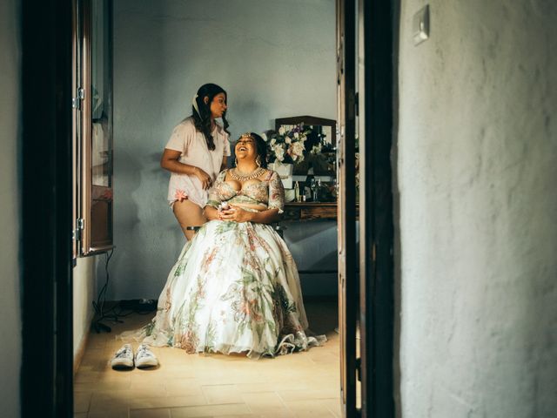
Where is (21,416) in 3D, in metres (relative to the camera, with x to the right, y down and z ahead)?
(-0.74, 0.60, 1.75)

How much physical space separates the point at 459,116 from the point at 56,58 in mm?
1188

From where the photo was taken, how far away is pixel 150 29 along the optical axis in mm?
5230

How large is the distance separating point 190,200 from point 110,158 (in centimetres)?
93

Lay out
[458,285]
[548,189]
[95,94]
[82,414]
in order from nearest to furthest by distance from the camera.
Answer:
[548,189]
[458,285]
[82,414]
[95,94]

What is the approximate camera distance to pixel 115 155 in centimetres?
517

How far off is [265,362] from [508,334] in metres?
2.21

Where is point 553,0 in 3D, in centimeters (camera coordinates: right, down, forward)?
(53, -40, 117)

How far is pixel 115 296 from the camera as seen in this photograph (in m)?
5.10

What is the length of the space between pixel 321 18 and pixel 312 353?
131 inches

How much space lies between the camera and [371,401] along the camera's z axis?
1.91 m

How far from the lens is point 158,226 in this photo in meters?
5.21

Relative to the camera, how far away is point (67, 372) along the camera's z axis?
1.87 m

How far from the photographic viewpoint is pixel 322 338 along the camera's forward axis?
3939 millimetres

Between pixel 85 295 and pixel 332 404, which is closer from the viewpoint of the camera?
pixel 332 404

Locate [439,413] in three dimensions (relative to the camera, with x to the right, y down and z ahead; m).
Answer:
(0.44, 0.56, 1.65)

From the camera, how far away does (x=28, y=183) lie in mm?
1781

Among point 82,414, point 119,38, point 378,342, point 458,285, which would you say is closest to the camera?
point 458,285

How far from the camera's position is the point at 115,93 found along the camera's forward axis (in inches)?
204

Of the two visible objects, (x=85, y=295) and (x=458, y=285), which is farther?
(x=85, y=295)

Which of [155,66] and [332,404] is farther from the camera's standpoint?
[155,66]

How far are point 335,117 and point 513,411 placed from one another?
4.49 metres

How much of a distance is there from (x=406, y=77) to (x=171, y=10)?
389cm
